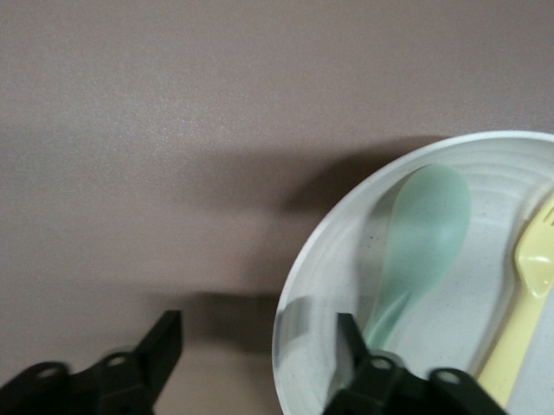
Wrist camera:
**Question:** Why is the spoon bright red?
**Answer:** It's not red; it's pale green.

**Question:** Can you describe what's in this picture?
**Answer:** A pale plate holding a light green spoon and a yellow fork sits on a plain greyish-brown surface, with black gripper fingers at the bottom edge.

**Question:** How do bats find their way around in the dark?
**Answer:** Many bats make high-pitched sounds and listen for the echoes.

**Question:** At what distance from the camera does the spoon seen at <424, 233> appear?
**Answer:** 16.1 cm

